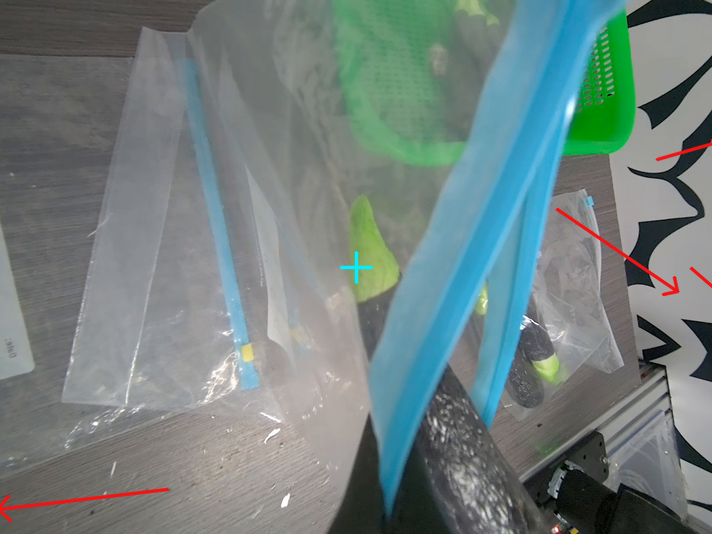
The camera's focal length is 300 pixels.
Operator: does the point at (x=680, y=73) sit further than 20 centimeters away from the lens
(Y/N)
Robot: Y
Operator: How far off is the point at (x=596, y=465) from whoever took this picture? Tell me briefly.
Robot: 42.3 centimeters.
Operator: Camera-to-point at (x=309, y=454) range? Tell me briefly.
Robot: About 29.5 centimeters.
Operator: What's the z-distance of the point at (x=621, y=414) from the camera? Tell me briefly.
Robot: 46.0 centimeters.
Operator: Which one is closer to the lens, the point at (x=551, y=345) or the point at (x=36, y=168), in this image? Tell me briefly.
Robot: The point at (x=36, y=168), by the look of it.
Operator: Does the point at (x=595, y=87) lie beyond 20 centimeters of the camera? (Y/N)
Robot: Y
